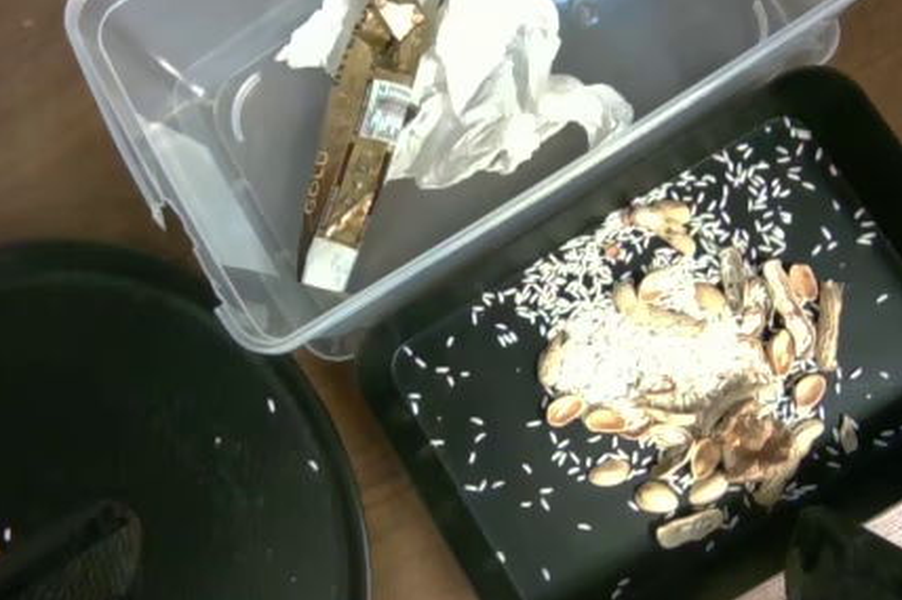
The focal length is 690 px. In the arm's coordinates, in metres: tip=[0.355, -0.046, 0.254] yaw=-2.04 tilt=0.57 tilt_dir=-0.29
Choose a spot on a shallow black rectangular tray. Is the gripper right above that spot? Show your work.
Shallow black rectangular tray: at (589, 594)
Spot straight below the gripper: (519, 423)
Offset right in the picture ~ 0.034 m
Offset up in the picture ~ -0.083 m
Picture right, in the arm's axes = (cos(yaw), sin(yaw)) = (cos(-2.04), sin(-2.04)) = (-0.452, -0.892)
Picture up, in the arm's axes = (-sin(yaw), cos(yaw)) = (0.892, -0.452)
Move = offset right * picture right + offset up * picture up = 0.034 * (-0.452, -0.892) + (-0.083) * (0.892, -0.452) = (-0.089, 0.007) m
Target = tip + move = (0.355, -0.046) + (-0.089, 0.007) = (0.266, -0.039) m
Distance to move = sqrt((-0.089)**2 + 0.007**2) = 0.089 m
Lined up (within 0.02 m)? 0.089 >= 0.02, so no
